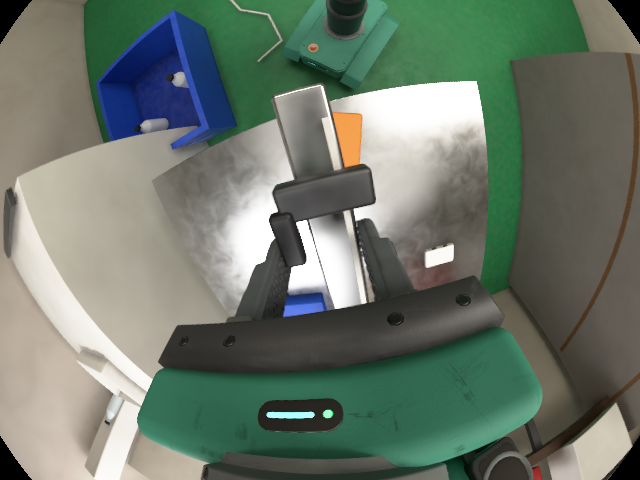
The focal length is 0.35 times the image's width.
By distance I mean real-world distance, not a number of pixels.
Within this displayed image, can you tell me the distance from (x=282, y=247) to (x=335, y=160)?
0.184 feet

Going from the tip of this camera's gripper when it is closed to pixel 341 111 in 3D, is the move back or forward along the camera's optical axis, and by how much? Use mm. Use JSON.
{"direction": "forward", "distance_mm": 292}

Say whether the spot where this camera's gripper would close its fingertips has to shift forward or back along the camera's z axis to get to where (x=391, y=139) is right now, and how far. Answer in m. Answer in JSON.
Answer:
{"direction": "forward", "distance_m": 0.316}

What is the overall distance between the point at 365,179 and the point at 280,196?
45mm

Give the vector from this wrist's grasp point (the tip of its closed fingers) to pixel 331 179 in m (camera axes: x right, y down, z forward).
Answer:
(0.003, -0.031, -0.041)

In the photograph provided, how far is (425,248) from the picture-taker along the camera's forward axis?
1.990 feet

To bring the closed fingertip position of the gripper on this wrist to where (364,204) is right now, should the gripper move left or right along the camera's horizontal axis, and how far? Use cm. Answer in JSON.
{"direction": "right", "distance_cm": 2.2}

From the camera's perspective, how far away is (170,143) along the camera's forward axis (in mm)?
910

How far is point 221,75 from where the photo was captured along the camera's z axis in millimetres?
1043

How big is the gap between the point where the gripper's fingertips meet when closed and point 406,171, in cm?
44.1

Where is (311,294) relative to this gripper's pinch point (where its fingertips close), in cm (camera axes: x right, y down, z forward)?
(-2.9, 17.0, 54.1)

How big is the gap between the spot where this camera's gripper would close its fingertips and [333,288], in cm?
3.8

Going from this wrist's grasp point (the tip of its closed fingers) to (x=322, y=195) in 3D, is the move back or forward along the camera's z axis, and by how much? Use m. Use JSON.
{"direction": "back", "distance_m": 0.038}

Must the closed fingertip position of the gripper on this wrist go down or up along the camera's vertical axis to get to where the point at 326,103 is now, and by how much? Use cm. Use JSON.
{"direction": "up", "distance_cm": 7.2}

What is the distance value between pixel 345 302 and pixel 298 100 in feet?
0.470

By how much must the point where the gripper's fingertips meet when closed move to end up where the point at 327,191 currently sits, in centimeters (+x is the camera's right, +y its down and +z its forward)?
(0.2, -2.5, -3.9)

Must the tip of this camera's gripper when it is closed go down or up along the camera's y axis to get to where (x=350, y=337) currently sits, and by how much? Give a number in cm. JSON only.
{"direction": "down", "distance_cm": 2.5}

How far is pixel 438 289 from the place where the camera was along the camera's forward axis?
0.060 metres

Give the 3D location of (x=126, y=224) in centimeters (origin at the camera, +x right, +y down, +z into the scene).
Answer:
(-71.5, -5.7, 61.9)

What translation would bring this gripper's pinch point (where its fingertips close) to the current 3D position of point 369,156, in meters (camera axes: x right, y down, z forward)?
(0.113, -0.195, 0.340)
